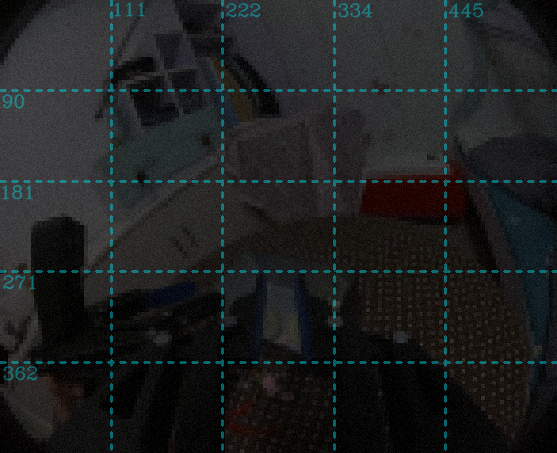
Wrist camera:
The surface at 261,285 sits 10.7 centimetres from the camera.
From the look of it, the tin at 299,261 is 21.9 centimetres from the camera.
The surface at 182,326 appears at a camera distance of 12.3 centimetres.
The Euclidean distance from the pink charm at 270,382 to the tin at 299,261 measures 12.8 centimetres.
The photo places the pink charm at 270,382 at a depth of 17.1 centimetres.
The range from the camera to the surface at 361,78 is 107.4 centimetres.
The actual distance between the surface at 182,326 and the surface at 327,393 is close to 13.9 centimetres.
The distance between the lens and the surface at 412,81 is 92.0 centimetres.
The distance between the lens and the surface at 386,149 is 129.9 centimetres.
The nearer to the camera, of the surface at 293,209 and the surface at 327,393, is the surface at 327,393.
